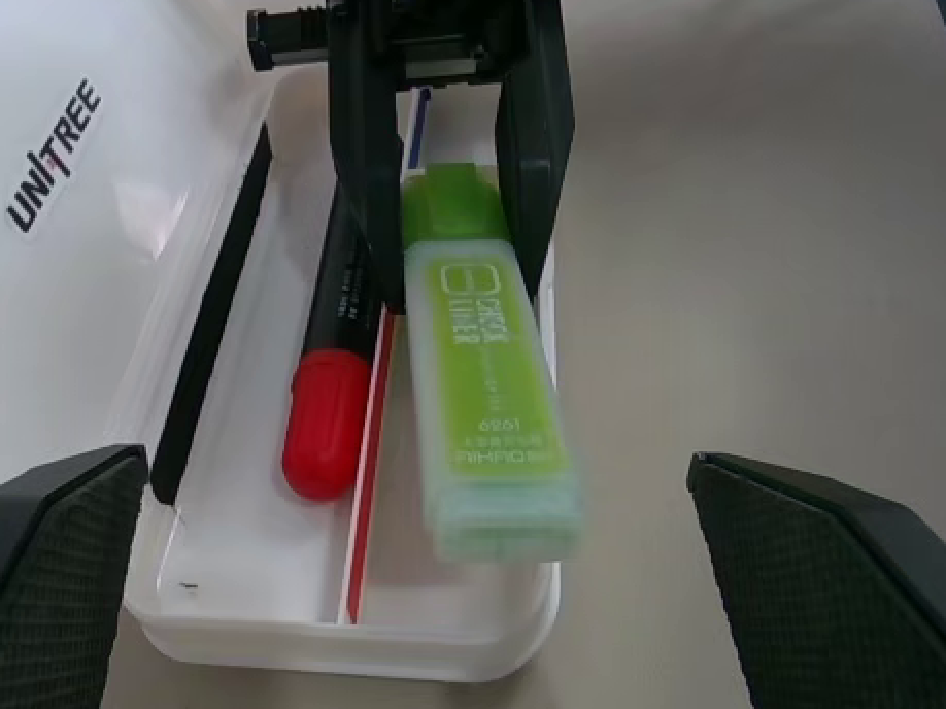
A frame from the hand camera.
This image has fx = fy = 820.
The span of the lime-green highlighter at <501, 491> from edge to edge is 2.5 cm.
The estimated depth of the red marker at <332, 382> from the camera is 19.4 cm.
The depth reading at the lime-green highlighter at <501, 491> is 13.2 cm.
